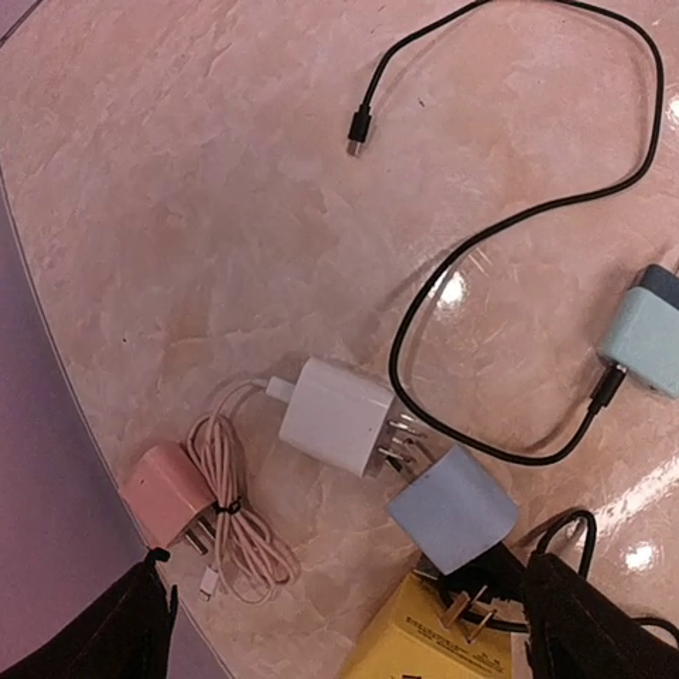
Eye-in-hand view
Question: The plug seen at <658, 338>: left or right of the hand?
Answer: right

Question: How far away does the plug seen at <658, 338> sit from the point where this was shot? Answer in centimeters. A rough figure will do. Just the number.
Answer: 17

